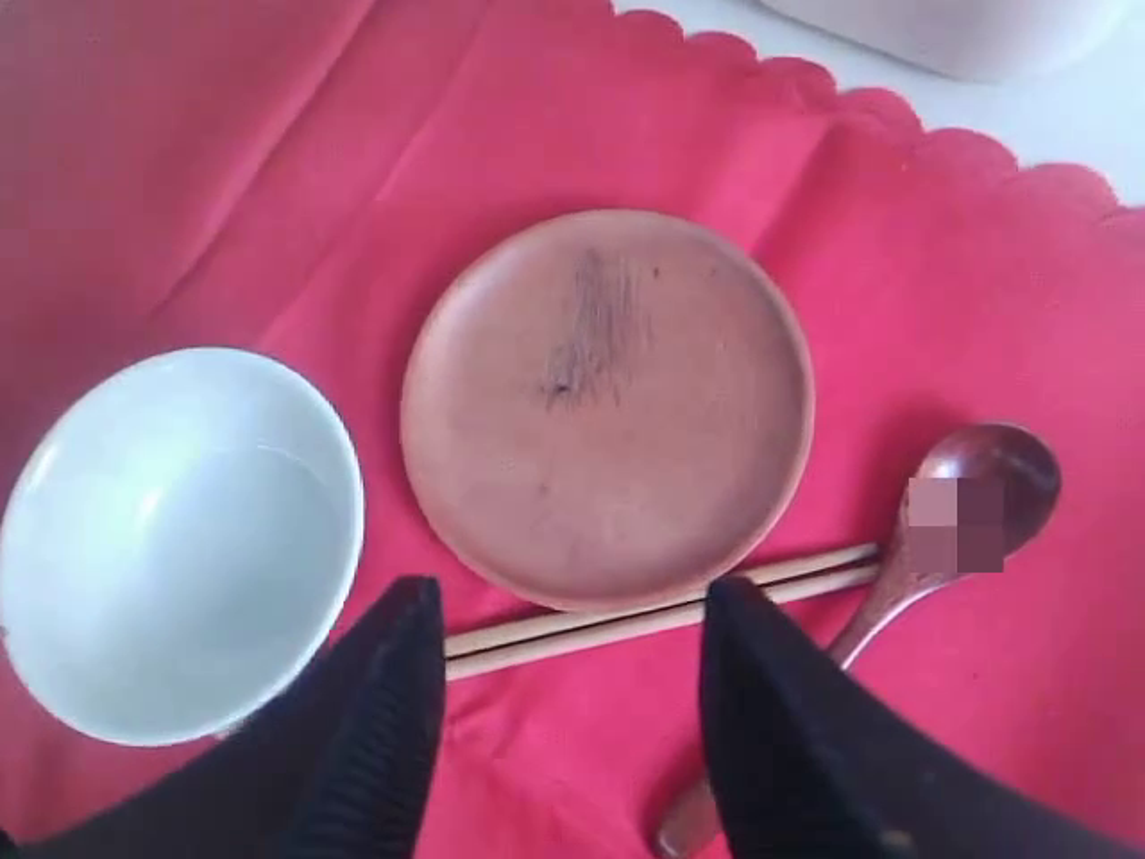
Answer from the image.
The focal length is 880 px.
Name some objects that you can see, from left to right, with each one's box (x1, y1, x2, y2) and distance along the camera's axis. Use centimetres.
1. white bowl: [0, 349, 363, 746], 33.4 cm
2. red tablecloth: [0, 0, 1145, 859], 38.3 cm
3. pink plate: [401, 209, 814, 610], 32.3 cm
4. wooden chopstick: [445, 544, 878, 680], 30.7 cm
5. brown wooden spoon: [655, 424, 1061, 859], 28.9 cm

